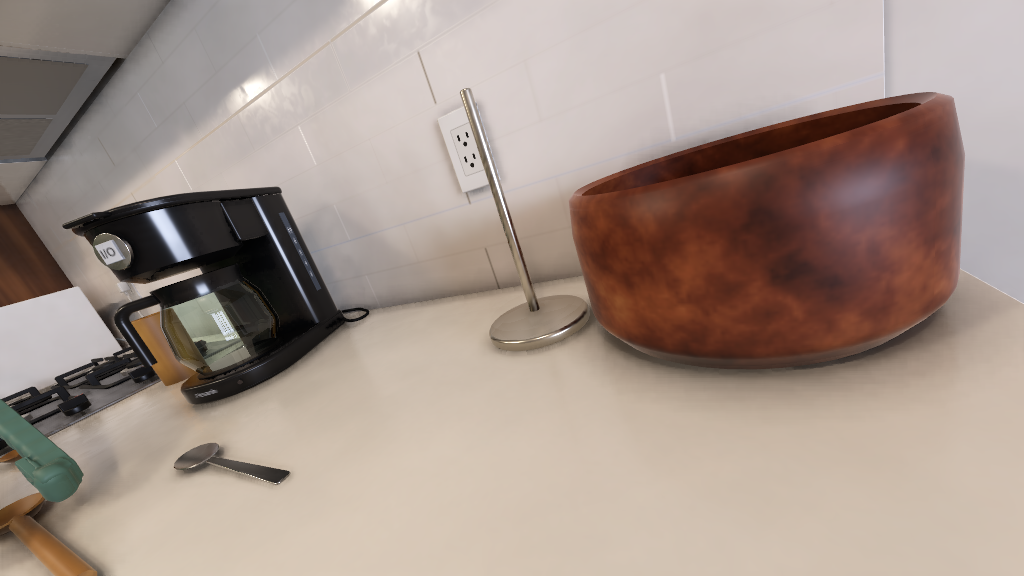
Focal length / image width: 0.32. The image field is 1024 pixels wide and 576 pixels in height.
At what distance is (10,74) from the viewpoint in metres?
0.73

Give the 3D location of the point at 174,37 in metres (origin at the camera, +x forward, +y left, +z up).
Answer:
(0.703, 0.657, 0.488)

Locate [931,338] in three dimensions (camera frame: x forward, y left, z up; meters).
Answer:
(0.221, -0.257, -0.031)

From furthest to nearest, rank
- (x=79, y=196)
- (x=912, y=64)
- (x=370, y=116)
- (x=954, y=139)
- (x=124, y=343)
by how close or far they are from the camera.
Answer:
(x=124, y=343) > (x=79, y=196) > (x=370, y=116) > (x=912, y=64) > (x=954, y=139)

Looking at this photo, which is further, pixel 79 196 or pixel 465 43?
pixel 79 196

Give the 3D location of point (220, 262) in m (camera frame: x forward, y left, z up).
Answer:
(0.631, 0.509, 0.045)

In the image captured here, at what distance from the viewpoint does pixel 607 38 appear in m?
0.42

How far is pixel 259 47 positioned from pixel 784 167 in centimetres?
81.2

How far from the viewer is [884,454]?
166 mm

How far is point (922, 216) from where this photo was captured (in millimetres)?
192

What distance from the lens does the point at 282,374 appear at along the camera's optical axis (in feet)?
1.81

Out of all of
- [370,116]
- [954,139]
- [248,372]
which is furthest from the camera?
[370,116]

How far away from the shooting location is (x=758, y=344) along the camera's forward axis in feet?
0.73

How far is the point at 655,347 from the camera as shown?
0.27 metres

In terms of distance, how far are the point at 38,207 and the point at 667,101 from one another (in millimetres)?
2123

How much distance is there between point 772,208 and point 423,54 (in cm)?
50.8

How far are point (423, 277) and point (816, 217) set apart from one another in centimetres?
59.1

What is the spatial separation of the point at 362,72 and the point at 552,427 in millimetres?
597

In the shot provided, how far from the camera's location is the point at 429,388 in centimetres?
36.2

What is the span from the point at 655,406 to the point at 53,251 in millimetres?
2278

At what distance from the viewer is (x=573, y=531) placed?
0.582ft

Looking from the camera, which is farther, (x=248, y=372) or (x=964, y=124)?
(x=248, y=372)
